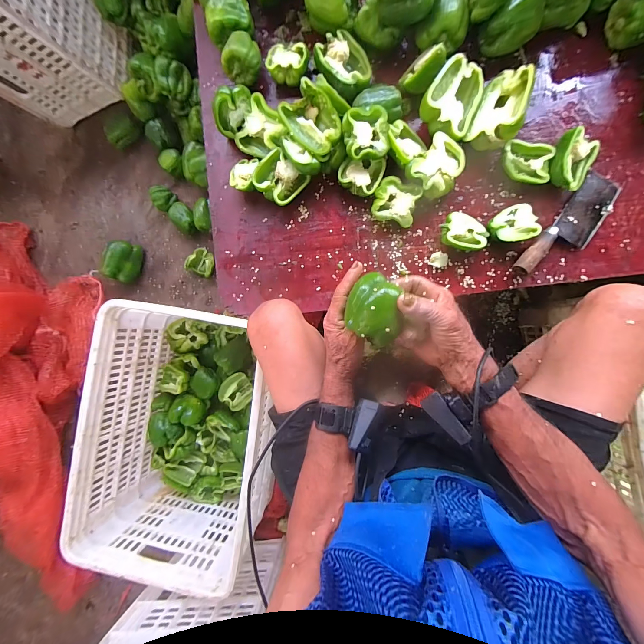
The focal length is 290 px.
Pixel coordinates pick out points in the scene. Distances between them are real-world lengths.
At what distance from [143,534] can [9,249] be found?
1441 millimetres

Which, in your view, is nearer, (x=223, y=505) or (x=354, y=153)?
(x=354, y=153)

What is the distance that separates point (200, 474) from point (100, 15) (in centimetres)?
128.4

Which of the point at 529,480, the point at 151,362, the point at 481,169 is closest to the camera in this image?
the point at 529,480

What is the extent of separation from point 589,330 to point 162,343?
93.7cm

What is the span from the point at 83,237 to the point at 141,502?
997mm

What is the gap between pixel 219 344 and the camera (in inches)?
32.51

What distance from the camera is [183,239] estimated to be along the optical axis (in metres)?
0.964

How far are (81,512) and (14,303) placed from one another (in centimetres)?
84.4

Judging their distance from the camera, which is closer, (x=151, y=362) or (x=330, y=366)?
(x=330, y=366)

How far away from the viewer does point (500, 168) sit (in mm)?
534

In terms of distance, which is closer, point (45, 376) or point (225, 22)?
point (225, 22)

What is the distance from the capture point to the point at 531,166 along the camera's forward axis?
1.680ft

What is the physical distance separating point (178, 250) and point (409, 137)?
76.9cm

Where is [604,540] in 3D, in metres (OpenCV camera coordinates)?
(0.286, 0.222, 0.296)

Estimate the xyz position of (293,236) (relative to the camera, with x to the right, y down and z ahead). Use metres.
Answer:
(-0.054, -0.161, 0.551)

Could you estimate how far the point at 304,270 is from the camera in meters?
0.547

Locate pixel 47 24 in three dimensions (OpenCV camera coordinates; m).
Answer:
(-0.639, -0.692, 0.680)

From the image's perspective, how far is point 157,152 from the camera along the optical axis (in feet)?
2.988

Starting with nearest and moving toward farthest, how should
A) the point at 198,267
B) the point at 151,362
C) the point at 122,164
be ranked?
the point at 151,362 < the point at 198,267 < the point at 122,164

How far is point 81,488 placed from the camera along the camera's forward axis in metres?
0.617

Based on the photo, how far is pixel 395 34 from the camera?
1.685ft

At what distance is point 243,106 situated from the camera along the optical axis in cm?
53.3
